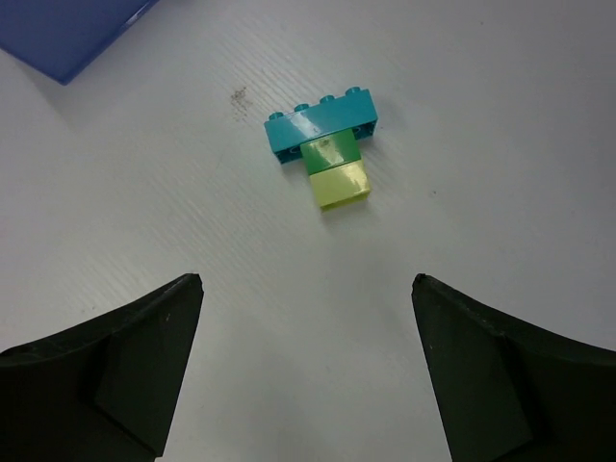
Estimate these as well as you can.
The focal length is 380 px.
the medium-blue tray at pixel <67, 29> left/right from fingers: 14.9 cm left.
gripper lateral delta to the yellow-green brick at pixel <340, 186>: 1.9 cm right.
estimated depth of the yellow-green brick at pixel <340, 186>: 21.3 cm.
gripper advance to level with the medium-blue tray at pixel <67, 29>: 16.5 cm.
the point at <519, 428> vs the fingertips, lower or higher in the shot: Lower.
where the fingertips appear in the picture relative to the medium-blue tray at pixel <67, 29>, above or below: Below.
